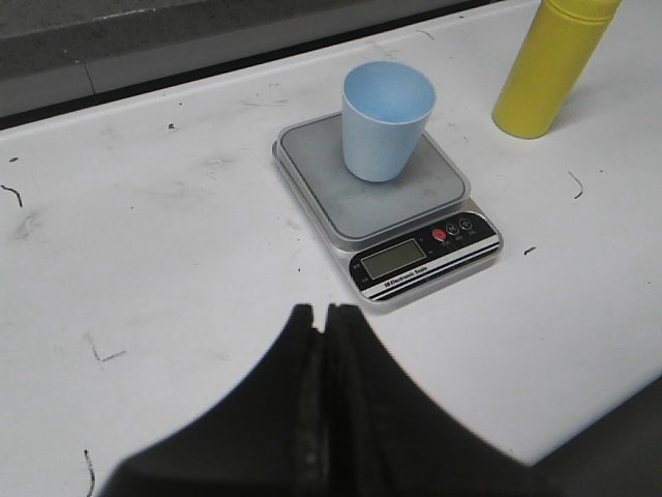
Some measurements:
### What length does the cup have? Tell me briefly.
About 98 mm, I think.

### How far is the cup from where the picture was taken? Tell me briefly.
That's 442 mm.

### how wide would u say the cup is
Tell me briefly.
Looks like 67 mm.

